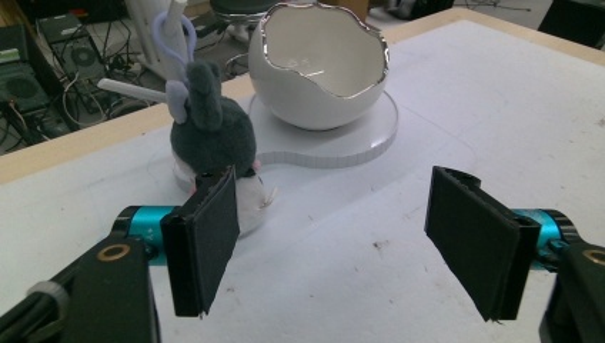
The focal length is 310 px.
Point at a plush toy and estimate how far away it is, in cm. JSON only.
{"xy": [213, 140], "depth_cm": 19.5}
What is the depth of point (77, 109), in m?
1.345
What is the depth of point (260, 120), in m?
0.330
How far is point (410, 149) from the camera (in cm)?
32.0
